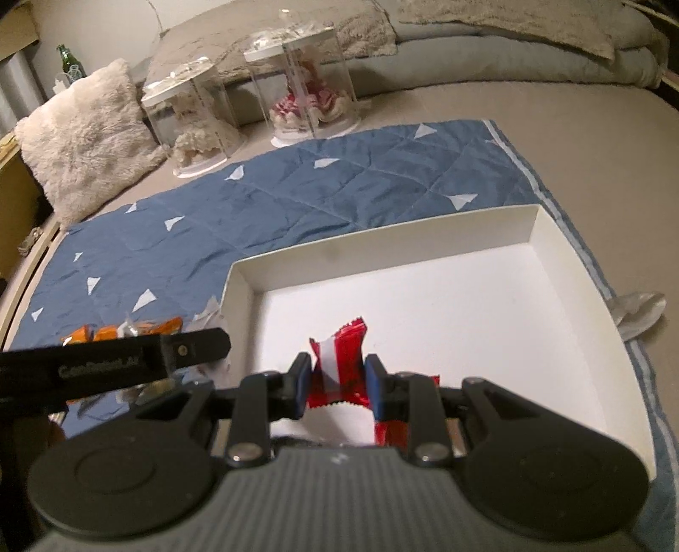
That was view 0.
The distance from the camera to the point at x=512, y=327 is 25.6cm.
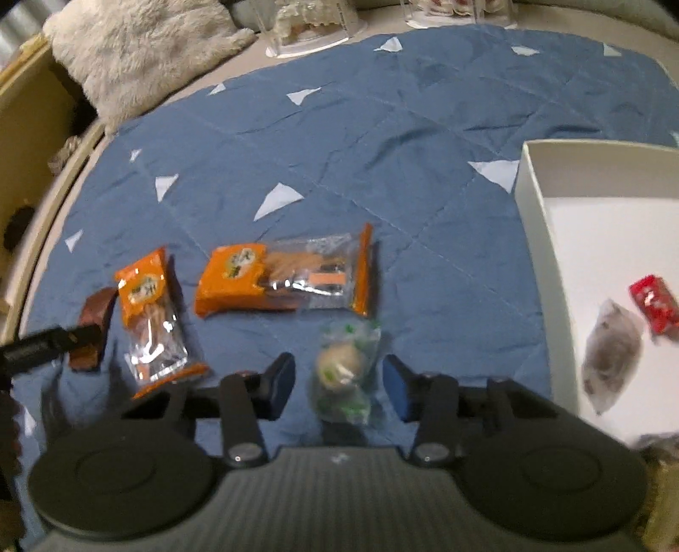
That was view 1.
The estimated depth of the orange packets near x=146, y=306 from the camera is 21.6cm.
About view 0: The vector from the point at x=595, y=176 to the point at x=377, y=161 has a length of 36.9cm.
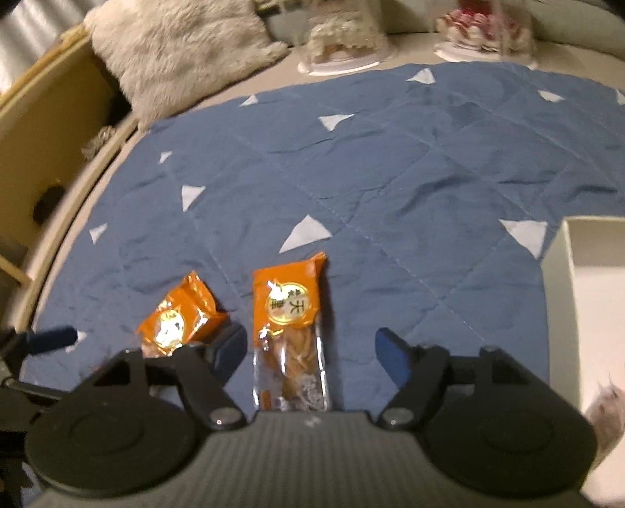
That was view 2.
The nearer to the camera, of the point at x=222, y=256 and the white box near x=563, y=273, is the white box near x=563, y=273.
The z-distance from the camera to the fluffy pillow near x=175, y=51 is 40.9cm.
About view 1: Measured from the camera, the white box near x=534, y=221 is 15.1cm away.
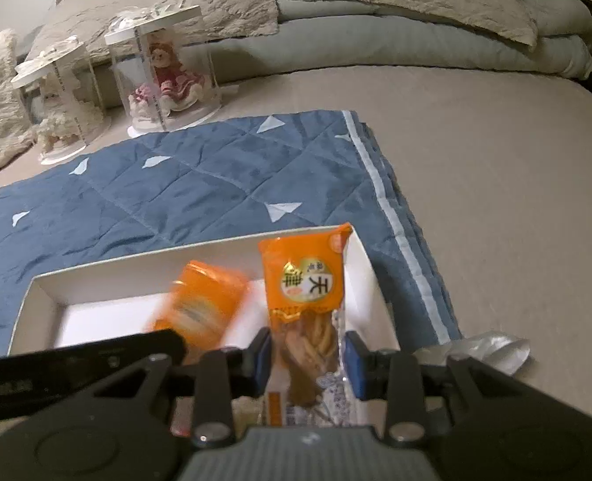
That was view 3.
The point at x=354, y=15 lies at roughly 66.2cm from the camera.
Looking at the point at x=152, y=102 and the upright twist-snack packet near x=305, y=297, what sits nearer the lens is the upright twist-snack packet near x=305, y=297.
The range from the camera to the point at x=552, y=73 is 72.7cm.
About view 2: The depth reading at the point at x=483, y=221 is 19.1cm.
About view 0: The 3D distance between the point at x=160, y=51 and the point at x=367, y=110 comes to 72.0cm.
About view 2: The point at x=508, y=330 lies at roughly 15.1cm from the camera.
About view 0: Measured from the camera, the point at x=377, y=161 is 44.6cm away.
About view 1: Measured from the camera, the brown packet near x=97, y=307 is 25.1cm away.
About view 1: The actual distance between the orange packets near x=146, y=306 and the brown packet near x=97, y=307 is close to 10.0cm.
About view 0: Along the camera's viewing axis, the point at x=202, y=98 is 53.9cm out.
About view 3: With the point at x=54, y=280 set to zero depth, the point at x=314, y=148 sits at 16.7cm.
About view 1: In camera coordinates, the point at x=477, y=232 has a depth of 19.2cm.
